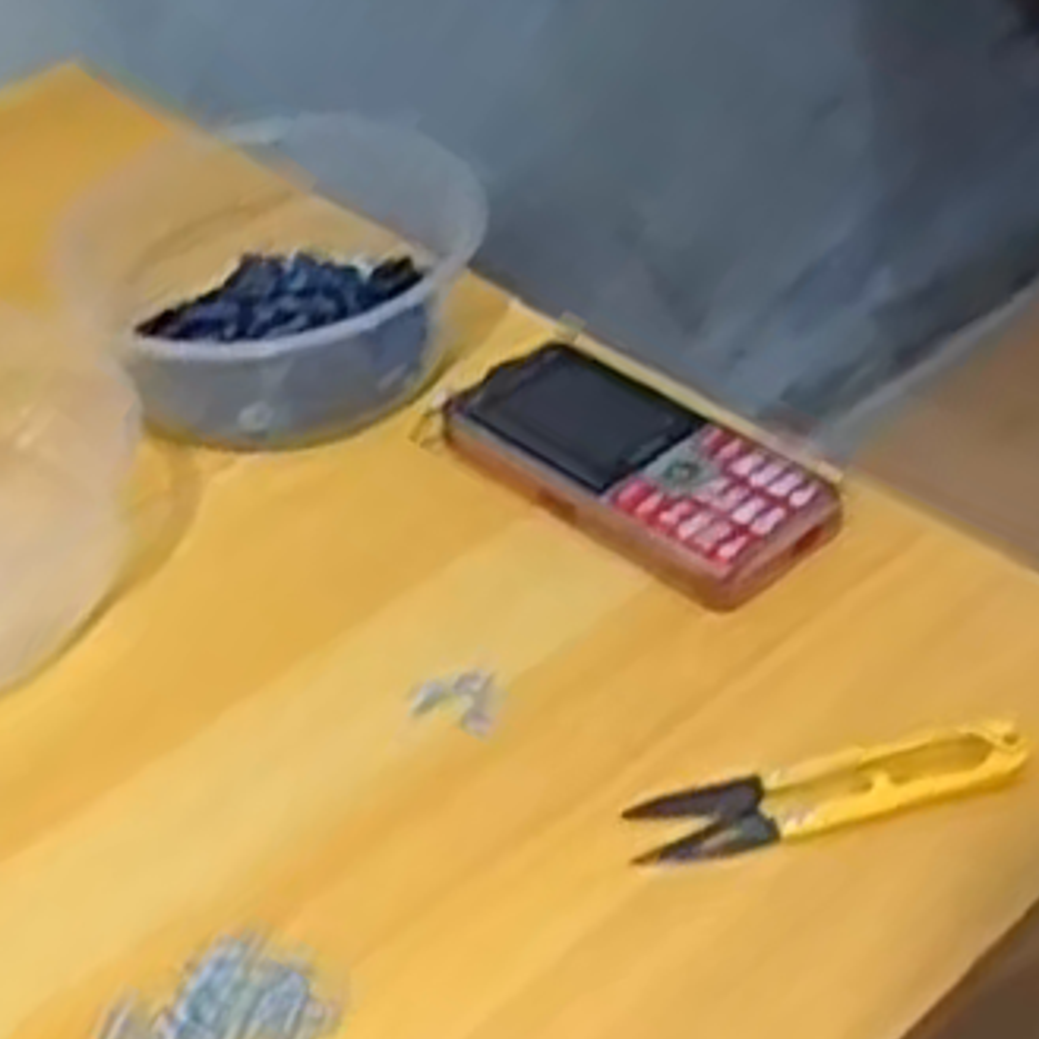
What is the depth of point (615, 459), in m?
0.636
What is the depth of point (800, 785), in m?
0.534
